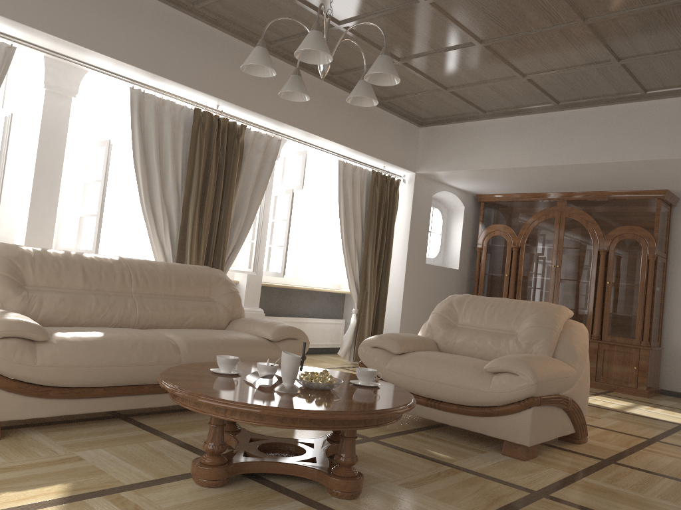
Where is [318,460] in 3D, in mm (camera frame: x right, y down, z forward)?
(-98, 906, 2595)

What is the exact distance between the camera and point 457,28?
4437 millimetres

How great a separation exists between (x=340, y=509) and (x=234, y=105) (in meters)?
3.71

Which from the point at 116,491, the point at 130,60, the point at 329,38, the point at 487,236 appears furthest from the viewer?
the point at 487,236

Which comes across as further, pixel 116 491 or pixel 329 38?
pixel 329 38

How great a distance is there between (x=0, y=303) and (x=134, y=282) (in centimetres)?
82

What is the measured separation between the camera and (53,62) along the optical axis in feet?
14.3

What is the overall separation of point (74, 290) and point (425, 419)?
2.43 metres

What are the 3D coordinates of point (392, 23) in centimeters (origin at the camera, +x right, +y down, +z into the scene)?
(40, -178, 452)

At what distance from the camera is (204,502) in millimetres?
2201

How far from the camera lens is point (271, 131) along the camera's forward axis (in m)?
5.57

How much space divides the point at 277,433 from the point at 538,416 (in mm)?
1475

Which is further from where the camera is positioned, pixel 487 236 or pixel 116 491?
pixel 487 236

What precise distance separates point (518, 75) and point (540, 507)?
3.86 meters

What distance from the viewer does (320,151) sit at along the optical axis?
6440mm

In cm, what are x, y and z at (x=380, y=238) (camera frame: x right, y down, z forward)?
(47, -19, 684)

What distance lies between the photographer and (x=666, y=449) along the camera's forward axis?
12.9 ft

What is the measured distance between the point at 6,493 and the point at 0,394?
71 centimetres

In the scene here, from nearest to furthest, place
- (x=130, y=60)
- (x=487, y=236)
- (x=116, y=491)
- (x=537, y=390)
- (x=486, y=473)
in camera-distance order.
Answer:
(x=116, y=491), (x=486, y=473), (x=537, y=390), (x=130, y=60), (x=487, y=236)

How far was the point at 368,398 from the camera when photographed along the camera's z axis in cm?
251

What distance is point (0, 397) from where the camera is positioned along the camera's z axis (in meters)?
2.68

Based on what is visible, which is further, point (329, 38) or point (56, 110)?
point (329, 38)

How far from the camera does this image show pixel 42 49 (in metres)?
3.96
